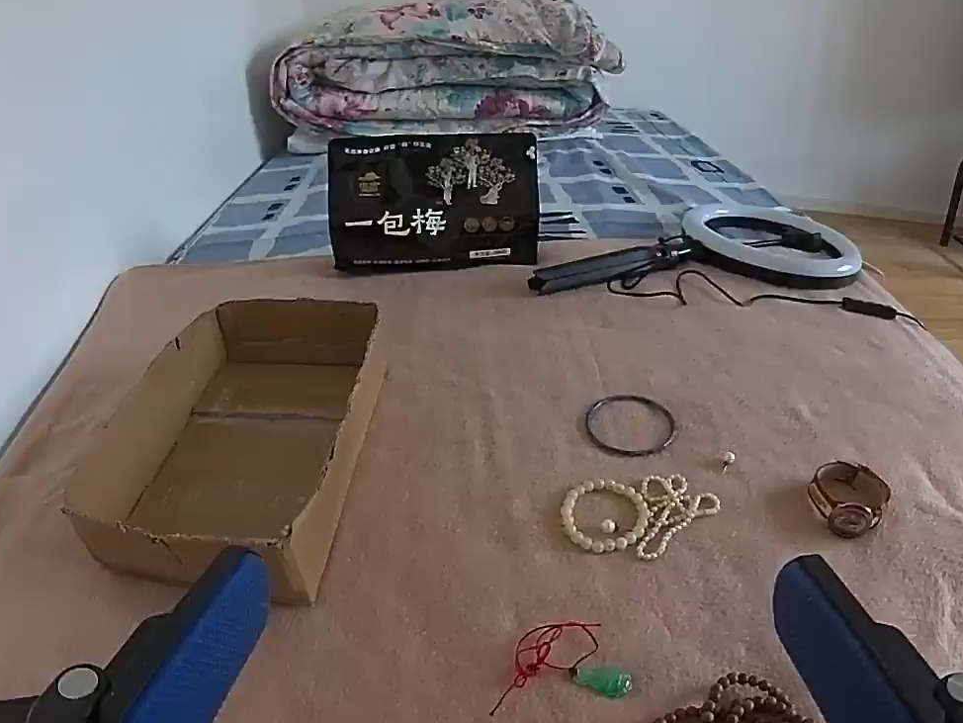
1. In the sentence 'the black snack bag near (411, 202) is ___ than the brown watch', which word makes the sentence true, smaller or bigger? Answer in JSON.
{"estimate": "bigger"}
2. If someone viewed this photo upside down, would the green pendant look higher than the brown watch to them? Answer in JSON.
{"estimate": "yes"}
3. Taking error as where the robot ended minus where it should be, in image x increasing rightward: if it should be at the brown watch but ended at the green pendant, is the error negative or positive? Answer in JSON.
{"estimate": "negative"}
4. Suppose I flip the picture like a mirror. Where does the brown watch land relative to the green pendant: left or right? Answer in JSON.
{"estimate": "left"}
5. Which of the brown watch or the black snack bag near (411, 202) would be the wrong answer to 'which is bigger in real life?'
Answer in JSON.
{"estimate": "the brown watch"}
